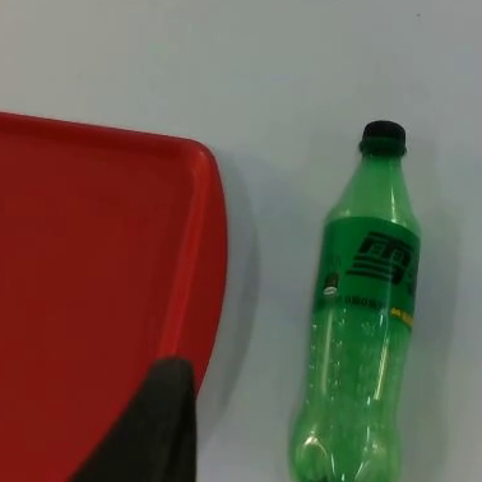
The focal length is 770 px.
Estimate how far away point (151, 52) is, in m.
0.611
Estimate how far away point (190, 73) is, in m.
0.601
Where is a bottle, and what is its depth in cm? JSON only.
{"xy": [344, 434], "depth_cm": 42.5}
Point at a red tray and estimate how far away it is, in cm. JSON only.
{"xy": [15, 262], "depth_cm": 52.9}
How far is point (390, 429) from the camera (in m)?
0.436
